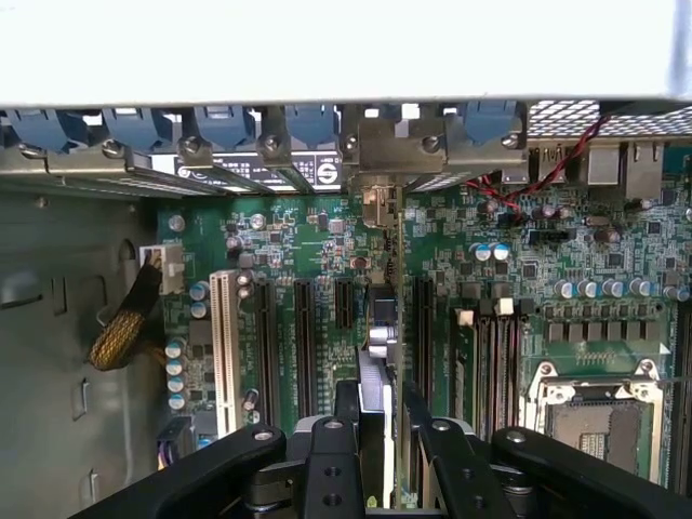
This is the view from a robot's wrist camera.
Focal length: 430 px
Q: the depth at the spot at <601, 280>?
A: 8.8 in
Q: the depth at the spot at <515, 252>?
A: 8.7 in
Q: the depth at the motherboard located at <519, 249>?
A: 8.7 in
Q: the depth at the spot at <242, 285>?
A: 8.4 in
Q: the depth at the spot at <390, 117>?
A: 4.2 in
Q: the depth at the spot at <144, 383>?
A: 8.4 in
